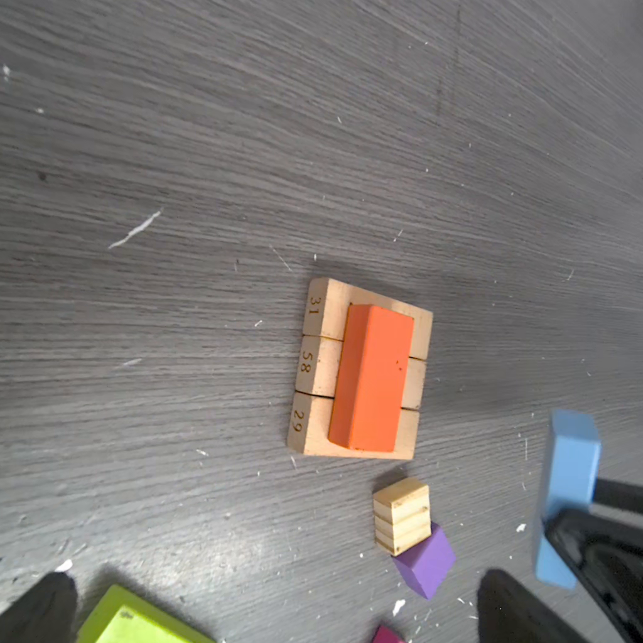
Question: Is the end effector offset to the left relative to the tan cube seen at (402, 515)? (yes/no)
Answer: yes

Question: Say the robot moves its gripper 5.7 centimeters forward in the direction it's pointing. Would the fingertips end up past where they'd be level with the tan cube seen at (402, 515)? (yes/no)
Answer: no

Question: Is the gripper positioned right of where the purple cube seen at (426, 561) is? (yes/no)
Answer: no

